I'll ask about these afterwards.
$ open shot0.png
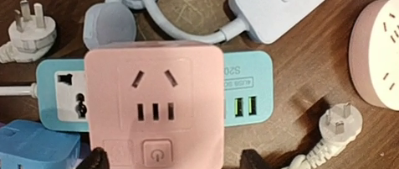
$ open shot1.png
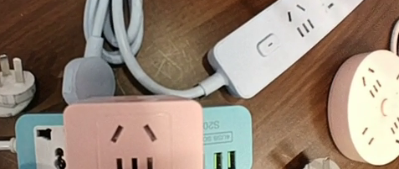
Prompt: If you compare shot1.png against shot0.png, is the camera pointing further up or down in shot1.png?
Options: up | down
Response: up

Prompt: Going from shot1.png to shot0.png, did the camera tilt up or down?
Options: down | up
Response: down

